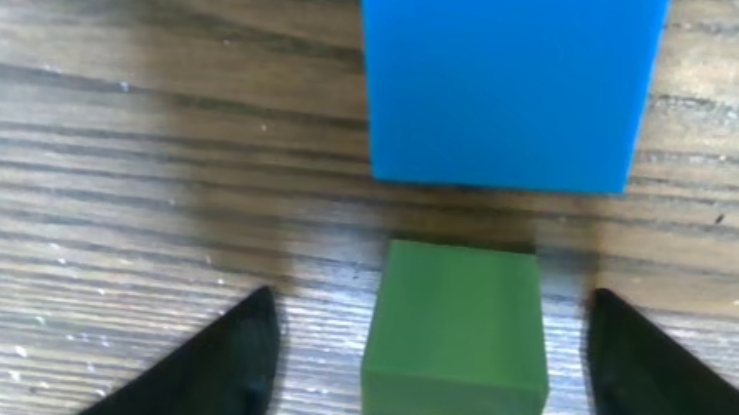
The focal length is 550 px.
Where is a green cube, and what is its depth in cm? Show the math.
Position in the image: (457, 332)
Endpoints: (367, 340), (544, 340)
Span in the image = 544 - 367 = 177 px
Physical span ≈ 2.6 cm
Distance = focal length * physical span / span in the image = 550 * 2.6 / 177 = 8.1 cm
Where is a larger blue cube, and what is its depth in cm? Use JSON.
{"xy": [511, 32], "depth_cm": 4.8}
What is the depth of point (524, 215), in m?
0.091
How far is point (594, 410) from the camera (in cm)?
9.0
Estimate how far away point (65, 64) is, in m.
0.084
